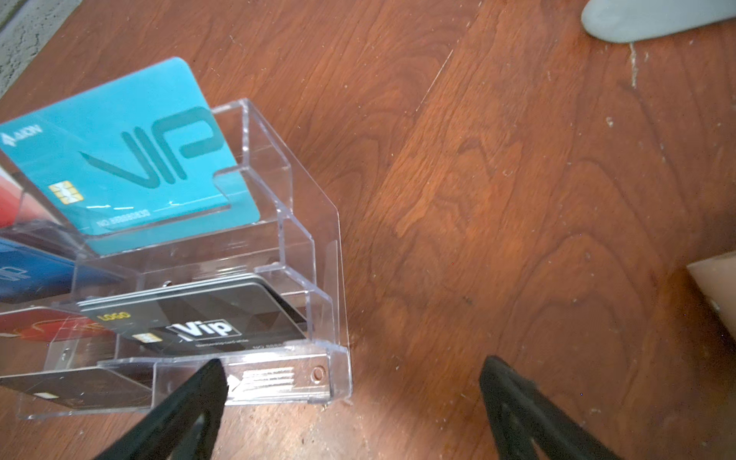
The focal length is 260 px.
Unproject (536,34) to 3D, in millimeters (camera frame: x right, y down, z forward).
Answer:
(124, -120, 175)

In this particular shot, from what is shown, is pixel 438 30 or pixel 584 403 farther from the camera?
pixel 438 30

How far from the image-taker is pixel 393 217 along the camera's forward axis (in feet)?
0.536

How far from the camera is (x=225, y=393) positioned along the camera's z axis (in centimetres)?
9.1

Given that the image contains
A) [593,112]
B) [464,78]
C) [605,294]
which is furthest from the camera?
[464,78]

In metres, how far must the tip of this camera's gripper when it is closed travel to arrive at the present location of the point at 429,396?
0.064

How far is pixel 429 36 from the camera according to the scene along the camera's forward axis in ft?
0.646

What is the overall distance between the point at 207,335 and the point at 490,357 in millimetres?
120

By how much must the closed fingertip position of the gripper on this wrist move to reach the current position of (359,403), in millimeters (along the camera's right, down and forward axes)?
(5, 39, 44)

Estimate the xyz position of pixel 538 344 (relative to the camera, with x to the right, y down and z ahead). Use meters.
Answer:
(0.091, 0.055, 0.127)

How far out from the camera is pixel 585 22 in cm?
15.9

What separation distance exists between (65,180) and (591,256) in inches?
9.57

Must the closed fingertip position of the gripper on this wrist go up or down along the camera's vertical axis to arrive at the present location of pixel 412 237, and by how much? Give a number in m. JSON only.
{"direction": "up", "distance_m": 0.043}

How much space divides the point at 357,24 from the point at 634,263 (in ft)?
0.790

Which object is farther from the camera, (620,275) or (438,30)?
(438,30)

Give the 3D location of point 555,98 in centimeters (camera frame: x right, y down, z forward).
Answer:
(12.5, -7.2, 15.9)

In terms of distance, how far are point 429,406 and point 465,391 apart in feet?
0.062

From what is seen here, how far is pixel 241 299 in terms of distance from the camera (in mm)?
98

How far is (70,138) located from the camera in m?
0.095

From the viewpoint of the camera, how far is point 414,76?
0.190 m

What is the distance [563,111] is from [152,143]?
0.700 ft

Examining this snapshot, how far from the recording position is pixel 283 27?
0.798ft

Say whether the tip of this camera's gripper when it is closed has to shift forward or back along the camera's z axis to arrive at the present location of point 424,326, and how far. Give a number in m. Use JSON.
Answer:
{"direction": "forward", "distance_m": 0.047}

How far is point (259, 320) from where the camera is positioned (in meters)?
0.109

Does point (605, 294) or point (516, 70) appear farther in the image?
point (516, 70)

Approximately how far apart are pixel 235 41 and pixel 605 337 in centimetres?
34.7

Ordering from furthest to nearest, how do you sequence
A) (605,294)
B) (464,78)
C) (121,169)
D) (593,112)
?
(464,78), (593,112), (605,294), (121,169)
